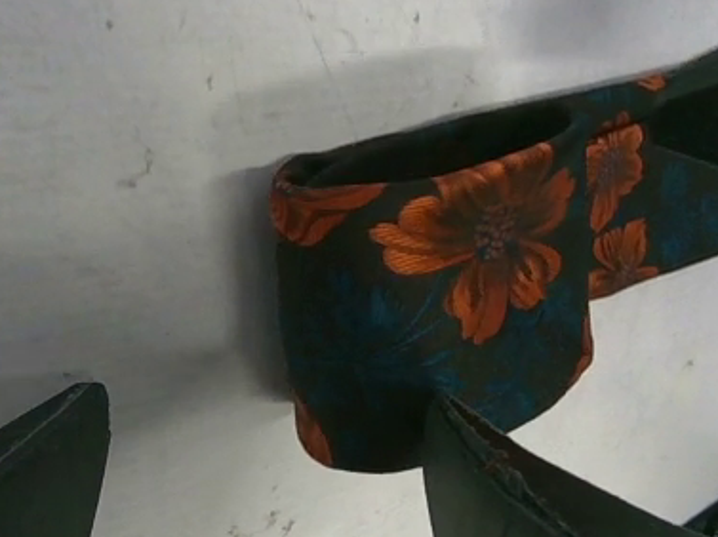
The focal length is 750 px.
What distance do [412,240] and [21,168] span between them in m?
0.071

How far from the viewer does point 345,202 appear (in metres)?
0.135

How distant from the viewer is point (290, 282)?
149 millimetres

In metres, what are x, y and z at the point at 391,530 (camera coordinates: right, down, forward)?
(0.010, 0.083, 0.234)

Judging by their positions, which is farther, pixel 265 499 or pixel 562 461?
pixel 562 461

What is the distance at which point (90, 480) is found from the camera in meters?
0.130

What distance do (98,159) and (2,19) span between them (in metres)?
0.029

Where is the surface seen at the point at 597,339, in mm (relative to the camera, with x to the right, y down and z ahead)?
(89, 27, 290)

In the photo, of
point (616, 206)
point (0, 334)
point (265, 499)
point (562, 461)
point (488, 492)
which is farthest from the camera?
point (562, 461)

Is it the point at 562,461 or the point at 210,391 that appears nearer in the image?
the point at 210,391

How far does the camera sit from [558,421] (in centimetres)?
28.8

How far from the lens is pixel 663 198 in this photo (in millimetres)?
262

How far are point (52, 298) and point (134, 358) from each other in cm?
2.4

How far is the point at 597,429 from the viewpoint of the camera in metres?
0.312

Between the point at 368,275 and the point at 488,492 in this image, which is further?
the point at 368,275

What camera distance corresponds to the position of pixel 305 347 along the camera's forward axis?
0.496 feet

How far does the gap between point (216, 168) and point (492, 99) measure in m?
0.089

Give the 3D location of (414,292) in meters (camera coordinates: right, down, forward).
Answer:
(0.010, 0.005, 0.142)

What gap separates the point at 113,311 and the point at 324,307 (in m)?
0.043

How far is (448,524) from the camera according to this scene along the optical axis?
12.4 cm

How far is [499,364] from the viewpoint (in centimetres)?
15.8

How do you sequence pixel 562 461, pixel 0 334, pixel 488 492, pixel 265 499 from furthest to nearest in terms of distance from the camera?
pixel 562 461 → pixel 265 499 → pixel 0 334 → pixel 488 492

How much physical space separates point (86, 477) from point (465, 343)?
7.7cm
